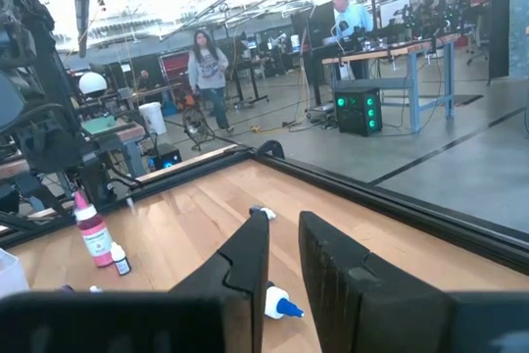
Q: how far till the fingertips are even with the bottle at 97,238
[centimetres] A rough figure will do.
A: 31
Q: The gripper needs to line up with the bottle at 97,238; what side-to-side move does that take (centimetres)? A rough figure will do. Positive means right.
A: -25
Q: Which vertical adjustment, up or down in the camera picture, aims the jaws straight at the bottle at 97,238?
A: down
